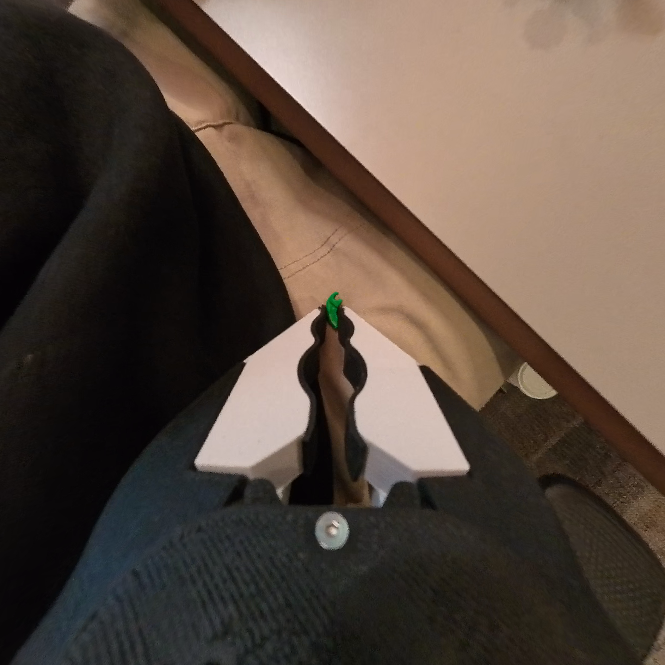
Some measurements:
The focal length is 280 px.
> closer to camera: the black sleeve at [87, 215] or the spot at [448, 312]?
the black sleeve at [87, 215]
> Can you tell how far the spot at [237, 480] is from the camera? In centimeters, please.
around 6 centimeters
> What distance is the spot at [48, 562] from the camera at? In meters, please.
around 0.07 meters
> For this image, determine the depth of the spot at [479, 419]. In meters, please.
around 0.08 meters
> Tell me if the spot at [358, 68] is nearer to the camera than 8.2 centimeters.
no
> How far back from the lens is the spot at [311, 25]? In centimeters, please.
around 12 centimeters
